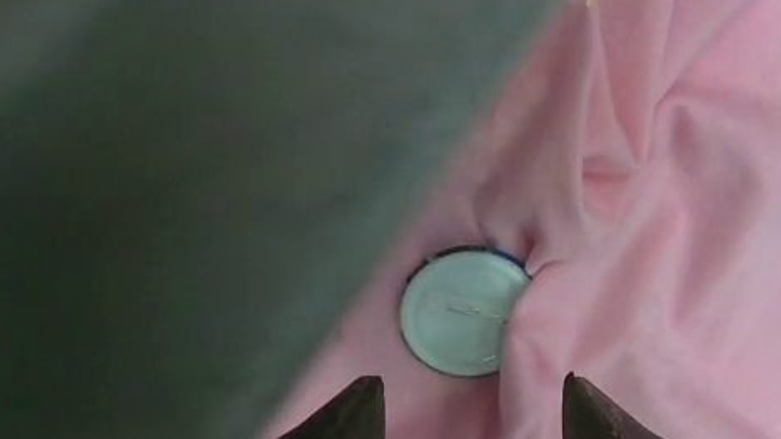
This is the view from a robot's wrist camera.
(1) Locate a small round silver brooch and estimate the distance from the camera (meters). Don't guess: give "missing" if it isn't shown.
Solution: (461, 312), 0.19 meters
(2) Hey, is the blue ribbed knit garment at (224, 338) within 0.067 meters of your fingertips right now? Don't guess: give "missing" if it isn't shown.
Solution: missing
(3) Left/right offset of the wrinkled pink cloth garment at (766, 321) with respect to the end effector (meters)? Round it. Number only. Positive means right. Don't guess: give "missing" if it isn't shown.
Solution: +0.09
